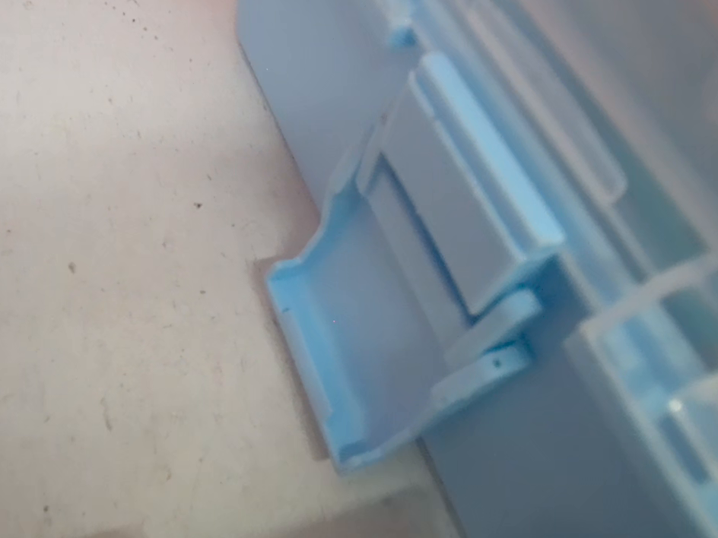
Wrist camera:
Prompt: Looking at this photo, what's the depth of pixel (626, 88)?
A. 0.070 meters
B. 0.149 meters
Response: A

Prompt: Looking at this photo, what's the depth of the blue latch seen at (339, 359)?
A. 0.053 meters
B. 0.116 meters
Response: B

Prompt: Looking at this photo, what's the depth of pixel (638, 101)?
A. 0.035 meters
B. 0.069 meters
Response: B

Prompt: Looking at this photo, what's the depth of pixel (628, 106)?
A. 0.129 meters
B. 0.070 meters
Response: B

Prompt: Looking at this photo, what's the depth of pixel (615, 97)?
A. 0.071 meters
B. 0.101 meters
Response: A

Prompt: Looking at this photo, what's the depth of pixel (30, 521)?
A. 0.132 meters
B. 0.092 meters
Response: B

